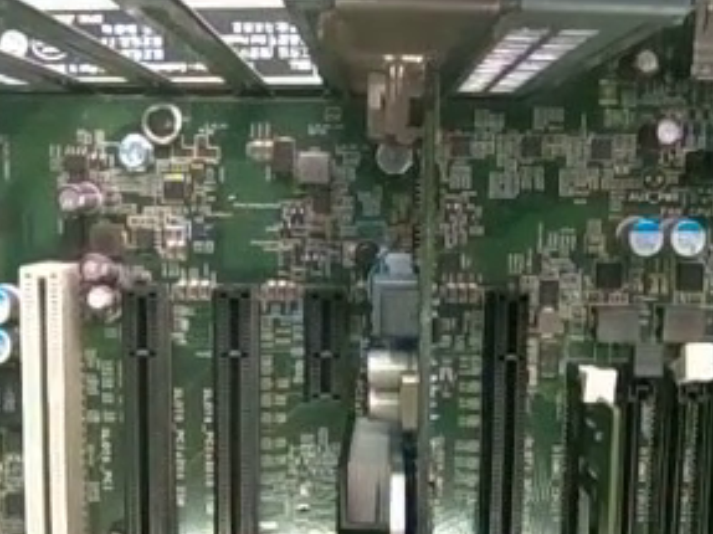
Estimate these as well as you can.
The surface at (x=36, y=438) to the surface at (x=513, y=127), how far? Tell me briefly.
approx 12.7 cm

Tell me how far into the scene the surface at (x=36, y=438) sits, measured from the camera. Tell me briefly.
21.5 cm, roughly.

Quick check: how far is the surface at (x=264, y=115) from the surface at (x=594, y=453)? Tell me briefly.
Looks like 10.6 cm.

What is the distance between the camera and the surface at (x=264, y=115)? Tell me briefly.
Looks like 22.2 cm.

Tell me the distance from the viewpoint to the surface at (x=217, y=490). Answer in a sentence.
It's about 22.7 cm away.

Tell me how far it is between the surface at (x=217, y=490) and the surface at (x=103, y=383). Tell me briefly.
Looks like 3.6 cm.

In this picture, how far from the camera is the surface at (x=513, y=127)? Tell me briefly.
22.1 cm.

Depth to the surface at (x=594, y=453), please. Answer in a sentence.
I'd estimate 21.6 cm.

